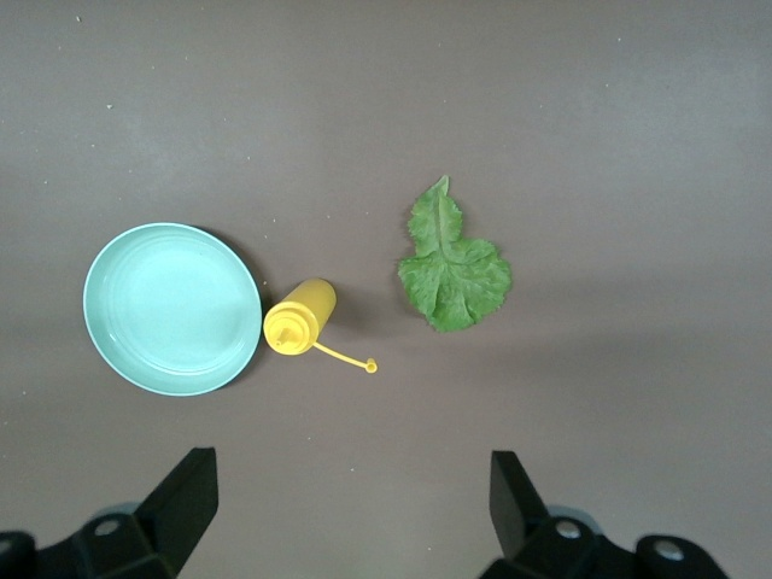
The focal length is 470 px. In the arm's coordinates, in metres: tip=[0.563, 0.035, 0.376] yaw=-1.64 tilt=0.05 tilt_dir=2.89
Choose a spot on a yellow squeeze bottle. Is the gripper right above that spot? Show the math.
Yellow squeeze bottle: pixel (293, 325)
Spot straight below the gripper: (379, 288)
Error right in the picture ≈ -0.068 m
Error up in the picture ≈ -0.005 m
Picture right, in the arm's axes = (cos(yaw), sin(yaw)) = (cos(-1.64), sin(-1.64)) = (-0.069, -0.998)
Picture up, in the arm's axes = (-sin(yaw), cos(yaw)) = (0.998, -0.069)
Move = error right × picture right + error up × picture up = -0.068 × (-0.069, -0.998) + (-0.005) × (0.998, -0.069) = (0.000, 0.068) m
Goal = tip + move = (0.563, 0.035) + (0.000, 0.068) = (0.563, 0.103) m
Length of the move = √(0.000² + 0.068²) = 0.068 m
Lined up (within 0.02 m)? 0.068 ≥ 0.02, so no
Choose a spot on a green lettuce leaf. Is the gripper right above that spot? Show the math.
Green lettuce leaf: pixel (456, 280)
Spot straight below the gripper: (379, 288)
Error right in the picture ≈ 0.088 m
Error up in the picture ≈ 0.009 m
Picture right, in the arm's axes = (cos(yaw), sin(yaw)) = (cos(-1.64), sin(-1.64)) = (-0.069, -0.998)
Picture up, in the arm's axes = (-sin(yaw), cos(yaw)) = (0.998, -0.069)
Move = error right × picture right + error up × picture up = 0.088 × (-0.069, -0.998) + 0.009 × (0.998, -0.069) = (0.003, -0.088) m
Goal = tip + move = (0.563, 0.035) + (0.003, -0.088) = (0.566, -0.053) m
Length of the move = √(0.003² + (-0.088)²) = 0.088 m
Lined up (within 0.02 m)? 0.088 ≥ 0.02, so no
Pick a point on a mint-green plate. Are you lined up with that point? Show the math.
Mint-green plate: pixel (173, 313)
Spot straight below the gripper: (379, 288)
Error right in the picture ≈ -0.239 m
Error up in the picture ≈ -0.024 m
Picture right, in the arm's axes = (cos(yaw), sin(yaw)) = (cos(-1.64), sin(-1.64)) = (-0.069, -0.998)
Picture up, in the arm's axes = (-sin(yaw), cos(yaw)) = (0.998, -0.069)
Move = error right × picture right + error up × picture up = -0.239 × (-0.069, -0.998) + (-0.024) × (0.998, -0.069) = (-0.007, 0.240) m
Goal = tip + move = (0.563, 0.035) + (-0.007, 0.240) = (0.556, 0.275) m
Length of the move = √((-0.007)² + 0.240²) = 0.240 m
Lined up (within 0.02 m)? 0.240 ≥ 0.02, so no
